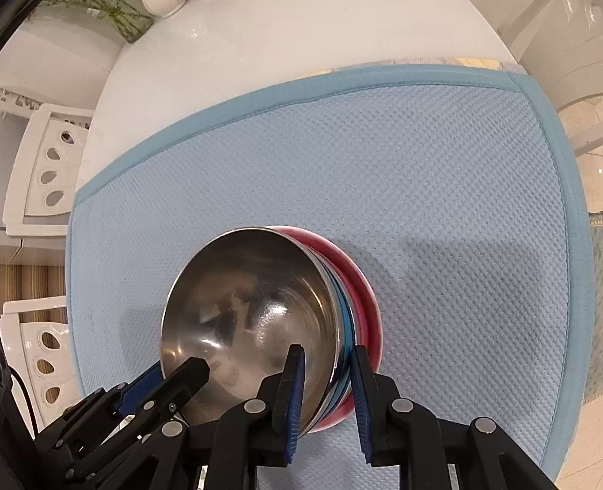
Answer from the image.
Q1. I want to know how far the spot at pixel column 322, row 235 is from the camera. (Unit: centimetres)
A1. 21.4 centimetres

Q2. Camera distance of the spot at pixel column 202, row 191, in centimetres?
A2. 25.9 centimetres

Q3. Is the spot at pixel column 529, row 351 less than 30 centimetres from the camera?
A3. Yes

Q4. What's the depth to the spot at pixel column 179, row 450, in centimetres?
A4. 5.0 centimetres

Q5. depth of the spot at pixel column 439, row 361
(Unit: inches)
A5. 6.7 inches

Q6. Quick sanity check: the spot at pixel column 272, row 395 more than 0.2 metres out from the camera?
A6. No

